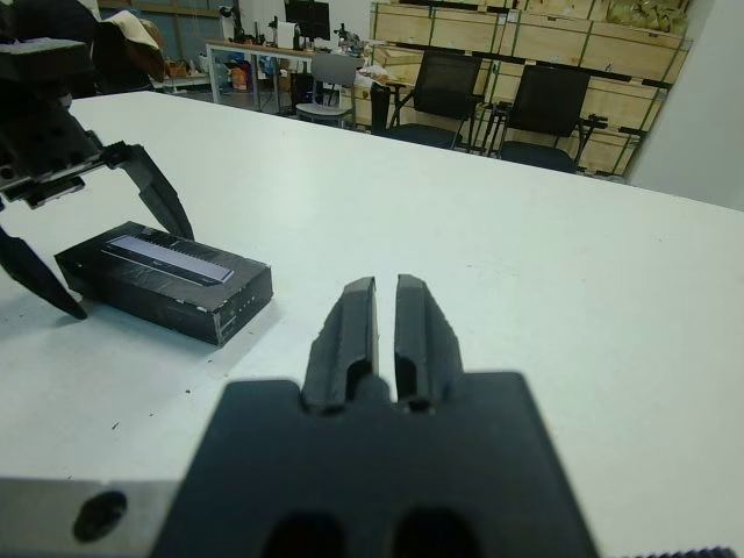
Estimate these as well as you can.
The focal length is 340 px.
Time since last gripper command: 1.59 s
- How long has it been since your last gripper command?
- 1.59 s
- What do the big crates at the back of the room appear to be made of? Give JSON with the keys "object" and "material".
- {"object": "crates", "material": "wood"}
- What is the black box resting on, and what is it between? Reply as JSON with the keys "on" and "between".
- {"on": "white table", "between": "the fingers of the gripper at the left"}
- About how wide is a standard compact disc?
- A standard compact disc is about 12 centimetres across.
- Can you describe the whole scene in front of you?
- A broad white table fills most of the view, with my dark gripper fingers in front and another robot gripper at the left around a black box. Behind the table are office chairs, a cluttered desk with a monitor, and stacked wooden crates against the wall.
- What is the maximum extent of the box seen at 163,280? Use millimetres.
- 127 mm
